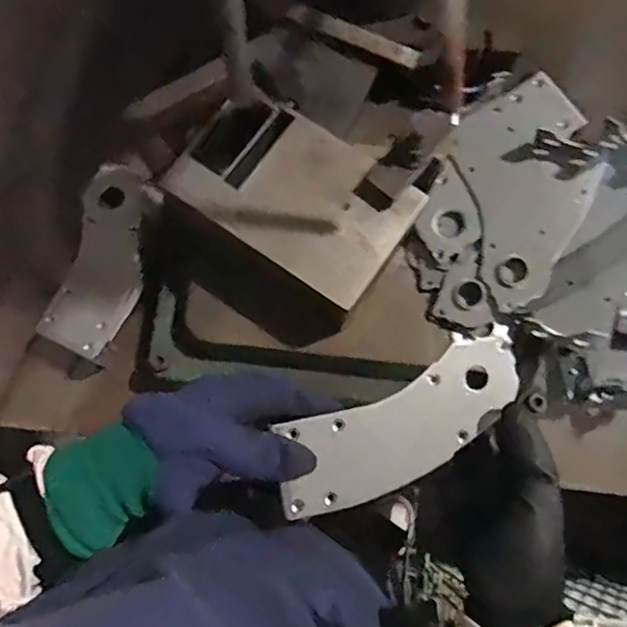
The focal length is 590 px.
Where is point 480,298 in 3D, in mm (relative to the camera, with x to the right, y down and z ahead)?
(143, -13, 510)

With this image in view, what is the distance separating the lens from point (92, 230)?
1.818ft

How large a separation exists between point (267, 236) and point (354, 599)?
0.266 meters

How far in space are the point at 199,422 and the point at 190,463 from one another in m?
0.024

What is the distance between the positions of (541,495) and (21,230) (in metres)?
0.562

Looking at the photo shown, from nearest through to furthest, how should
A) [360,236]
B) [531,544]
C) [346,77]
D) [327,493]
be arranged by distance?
[531,544] < [327,493] < [360,236] < [346,77]

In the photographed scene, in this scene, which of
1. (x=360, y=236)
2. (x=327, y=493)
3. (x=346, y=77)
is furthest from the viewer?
(x=346, y=77)

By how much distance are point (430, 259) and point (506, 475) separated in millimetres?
218

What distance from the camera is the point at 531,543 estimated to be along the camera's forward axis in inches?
13.56

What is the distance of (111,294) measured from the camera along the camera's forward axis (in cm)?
54.8

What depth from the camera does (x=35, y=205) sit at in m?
0.640

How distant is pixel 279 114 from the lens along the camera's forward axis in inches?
19.25

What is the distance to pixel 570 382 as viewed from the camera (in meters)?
0.592

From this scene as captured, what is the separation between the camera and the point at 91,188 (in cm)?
56.1

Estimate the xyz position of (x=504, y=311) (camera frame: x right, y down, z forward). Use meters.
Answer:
(0.161, -0.002, 0.501)

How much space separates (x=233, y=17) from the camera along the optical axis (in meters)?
0.369

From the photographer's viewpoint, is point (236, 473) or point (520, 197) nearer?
point (236, 473)

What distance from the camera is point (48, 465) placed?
354 millimetres

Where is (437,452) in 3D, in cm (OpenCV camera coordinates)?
(8.1, 9.1, 38.8)

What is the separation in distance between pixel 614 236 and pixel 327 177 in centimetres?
24.5

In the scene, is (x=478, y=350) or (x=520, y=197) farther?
(x=520, y=197)

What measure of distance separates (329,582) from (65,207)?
1.594ft

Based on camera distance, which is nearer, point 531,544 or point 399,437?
point 531,544
